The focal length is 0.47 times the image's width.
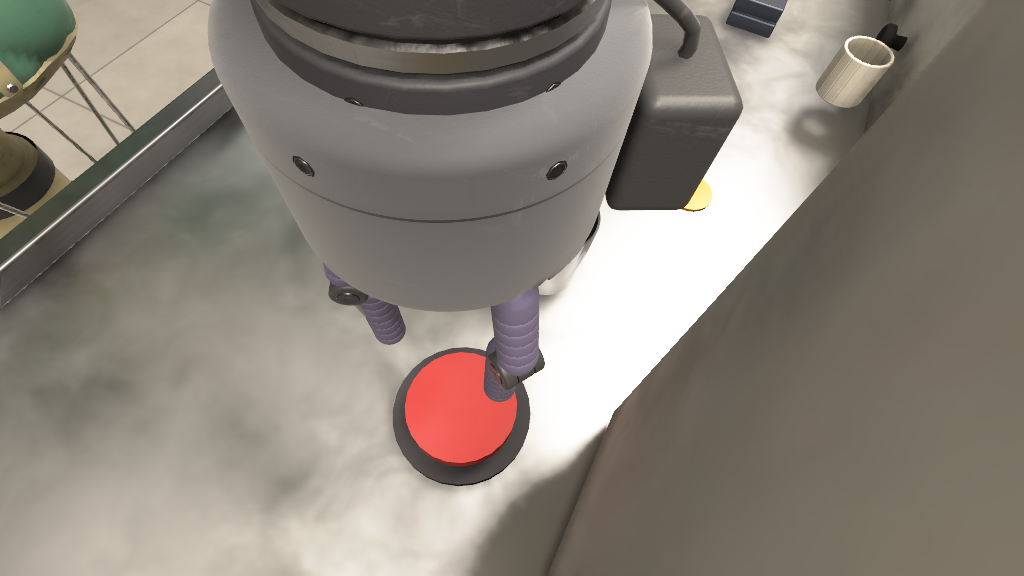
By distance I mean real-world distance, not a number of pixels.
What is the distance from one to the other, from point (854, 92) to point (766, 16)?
14.7cm

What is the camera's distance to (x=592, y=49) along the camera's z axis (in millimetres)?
86

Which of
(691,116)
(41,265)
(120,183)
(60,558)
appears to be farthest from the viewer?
(120,183)

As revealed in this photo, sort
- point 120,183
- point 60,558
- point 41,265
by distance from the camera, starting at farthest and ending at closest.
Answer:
point 120,183
point 41,265
point 60,558

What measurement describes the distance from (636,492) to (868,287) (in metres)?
0.117

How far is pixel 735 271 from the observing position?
1.318 ft

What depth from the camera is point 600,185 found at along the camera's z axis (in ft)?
0.345

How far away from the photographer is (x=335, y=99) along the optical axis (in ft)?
0.257

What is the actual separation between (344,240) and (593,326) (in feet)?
0.954

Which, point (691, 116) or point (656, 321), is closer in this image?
point (691, 116)

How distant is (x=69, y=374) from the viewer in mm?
333

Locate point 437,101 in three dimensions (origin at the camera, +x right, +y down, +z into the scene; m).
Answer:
(-0.011, -0.028, 0.076)

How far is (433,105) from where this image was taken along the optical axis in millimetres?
76

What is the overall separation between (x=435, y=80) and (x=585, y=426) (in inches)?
11.63

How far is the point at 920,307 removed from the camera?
0.068m

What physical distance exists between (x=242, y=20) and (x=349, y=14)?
0.035 metres

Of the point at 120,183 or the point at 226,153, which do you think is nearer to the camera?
the point at 120,183

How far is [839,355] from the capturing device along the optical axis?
8.3 cm

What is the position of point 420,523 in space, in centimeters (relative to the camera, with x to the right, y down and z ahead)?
(-5.5, 14.2, 30.2)

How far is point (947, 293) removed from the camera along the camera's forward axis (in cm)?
6.4

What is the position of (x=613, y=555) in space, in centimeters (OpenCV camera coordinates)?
(3.4, 8.9, 16.6)

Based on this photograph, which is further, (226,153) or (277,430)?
(226,153)

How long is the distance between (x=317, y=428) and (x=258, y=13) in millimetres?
293
